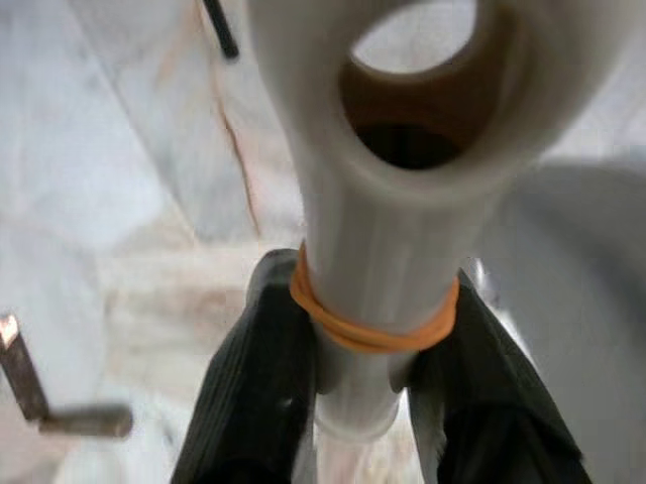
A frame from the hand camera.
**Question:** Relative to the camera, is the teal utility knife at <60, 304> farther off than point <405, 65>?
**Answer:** This image doesn't seem to have a teal utility knife in it.

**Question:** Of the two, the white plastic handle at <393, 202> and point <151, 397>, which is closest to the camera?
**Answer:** The white plastic handle at <393, 202>

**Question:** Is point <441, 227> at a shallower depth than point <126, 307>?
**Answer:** Yes

